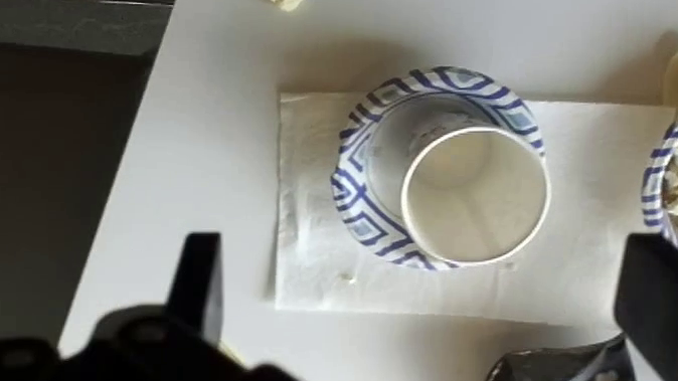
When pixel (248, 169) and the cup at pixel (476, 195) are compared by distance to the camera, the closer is the cup at pixel (476, 195).
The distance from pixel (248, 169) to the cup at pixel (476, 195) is 179 mm.
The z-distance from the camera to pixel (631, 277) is 162 mm.
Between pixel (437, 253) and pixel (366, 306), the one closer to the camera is pixel (437, 253).
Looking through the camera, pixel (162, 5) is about 1245 mm away.
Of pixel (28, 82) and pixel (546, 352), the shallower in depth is pixel (546, 352).
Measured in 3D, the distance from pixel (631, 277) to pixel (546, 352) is 454 mm.
